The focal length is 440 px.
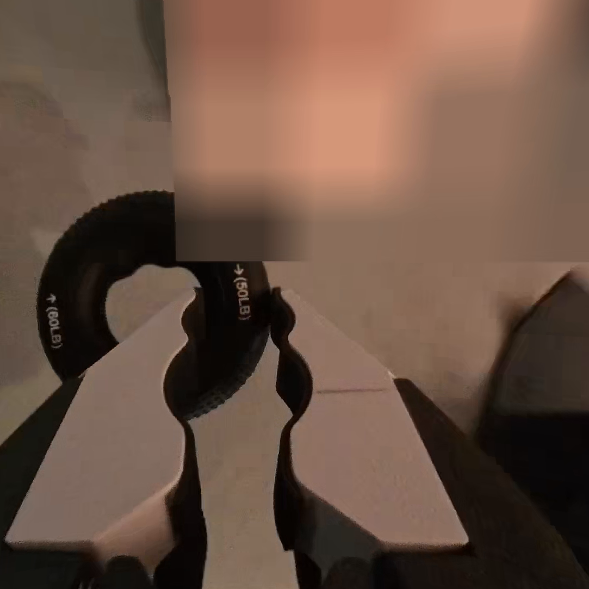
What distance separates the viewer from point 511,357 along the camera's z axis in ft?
1.131

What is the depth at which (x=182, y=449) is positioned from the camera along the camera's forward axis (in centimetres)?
7.4

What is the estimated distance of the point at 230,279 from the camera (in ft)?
0.440

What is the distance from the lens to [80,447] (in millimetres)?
72

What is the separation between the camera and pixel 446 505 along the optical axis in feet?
0.227

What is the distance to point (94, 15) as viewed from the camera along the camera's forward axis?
0.313 metres

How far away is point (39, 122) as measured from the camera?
274 mm
